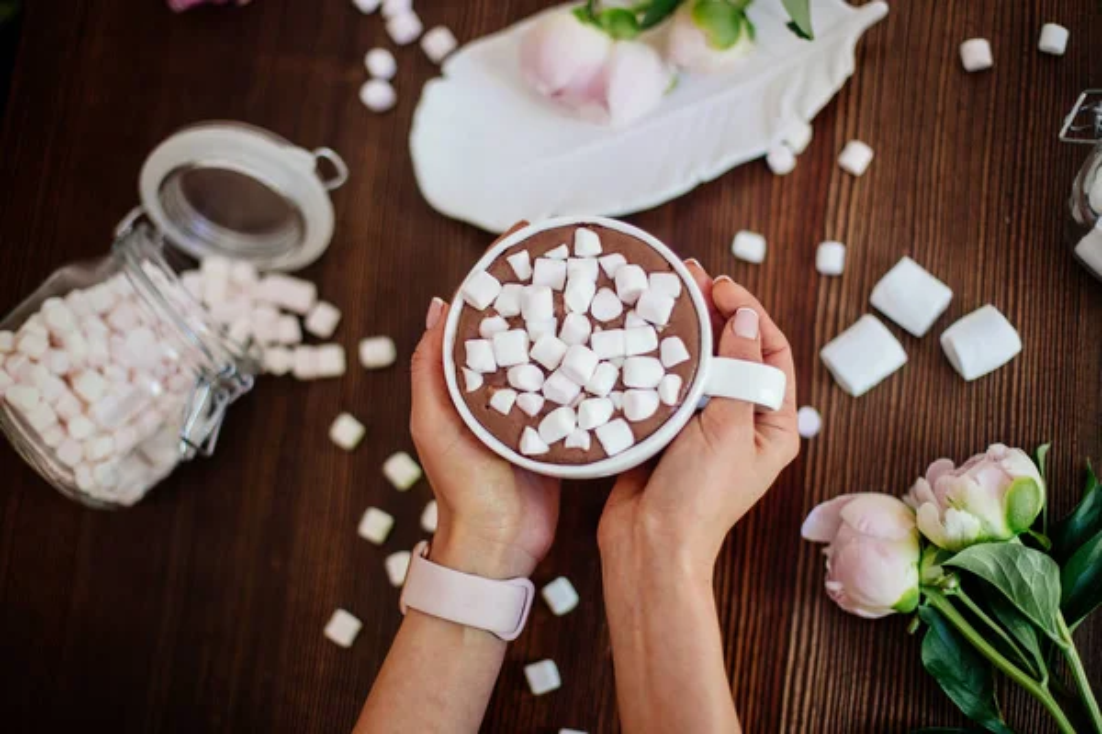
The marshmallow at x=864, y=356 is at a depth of 73 cm.
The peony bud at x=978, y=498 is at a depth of 65 cm.
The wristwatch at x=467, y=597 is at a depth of 65 cm.
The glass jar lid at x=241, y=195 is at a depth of 77 cm.
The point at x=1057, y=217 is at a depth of 74 cm.
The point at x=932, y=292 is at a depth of 73 cm.
